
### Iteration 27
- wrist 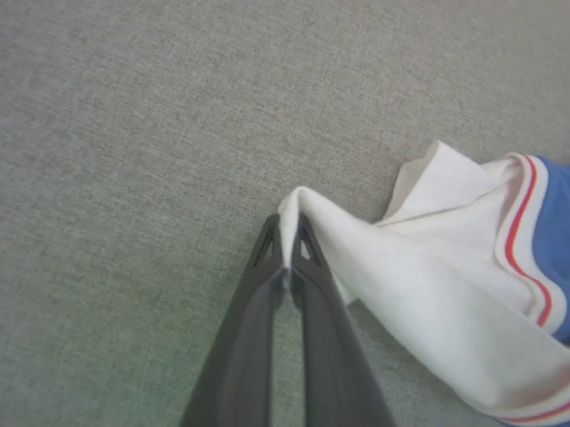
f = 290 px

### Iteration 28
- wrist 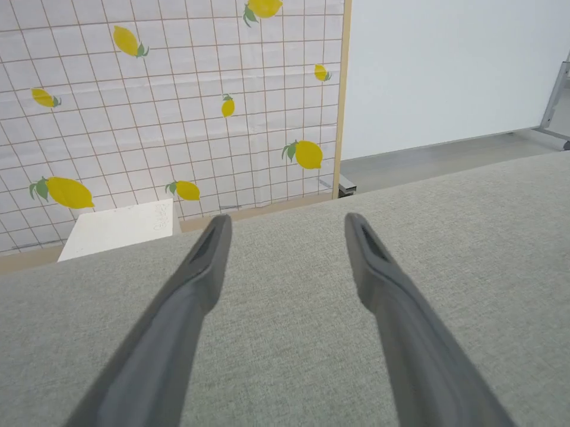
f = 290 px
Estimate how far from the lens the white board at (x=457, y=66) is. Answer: 100.9 cm
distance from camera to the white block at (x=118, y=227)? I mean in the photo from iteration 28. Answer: 63.9 cm
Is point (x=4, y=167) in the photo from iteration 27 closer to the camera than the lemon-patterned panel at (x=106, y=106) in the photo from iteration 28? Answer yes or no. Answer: yes
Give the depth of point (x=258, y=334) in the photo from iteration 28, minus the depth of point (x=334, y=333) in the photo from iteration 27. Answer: 10.0 cm
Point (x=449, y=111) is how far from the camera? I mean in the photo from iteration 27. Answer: 15.0 cm
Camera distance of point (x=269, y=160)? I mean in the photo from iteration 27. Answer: 12.2 cm
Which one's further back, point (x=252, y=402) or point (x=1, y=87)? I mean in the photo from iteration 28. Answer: point (x=1, y=87)
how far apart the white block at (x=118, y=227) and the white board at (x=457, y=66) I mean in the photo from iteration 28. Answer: 119.6 cm
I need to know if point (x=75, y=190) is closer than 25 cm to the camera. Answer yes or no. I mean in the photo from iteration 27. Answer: yes
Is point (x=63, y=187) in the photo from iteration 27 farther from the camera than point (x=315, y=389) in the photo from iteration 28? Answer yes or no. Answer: no
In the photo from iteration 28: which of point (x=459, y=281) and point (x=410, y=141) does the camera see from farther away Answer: point (x=410, y=141)
